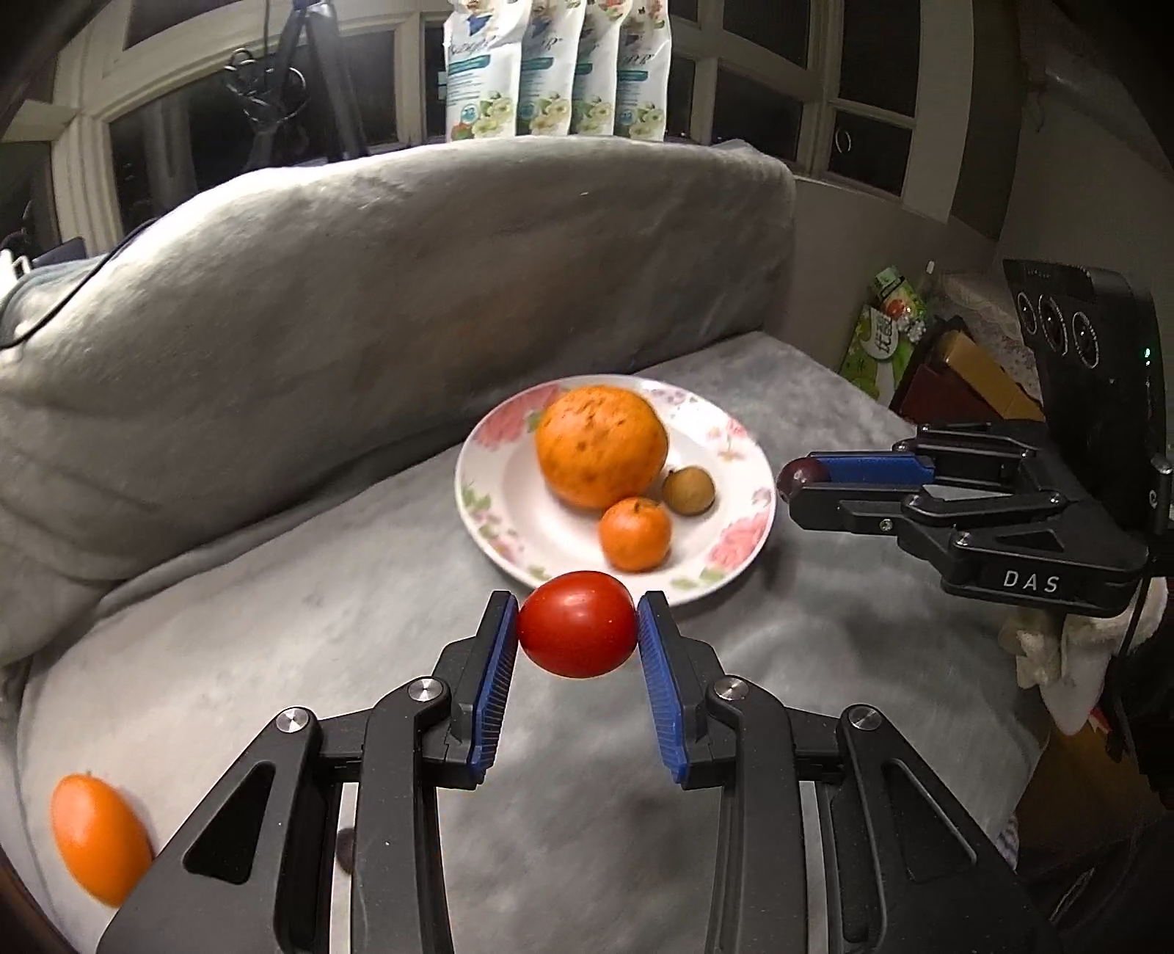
To push the dark plum off the nearer of the photo's left and right edges, which side of it do I poke, right or left?
Left.
For which would a laser rangefinder at the camera measure a longer light flight time: the red tomato seen at (577, 624) or the big speckled orange seen at (600, 446)?
The big speckled orange.
Would you need to add to the dark plum's x-coordinate to reach the centre's x?
No.
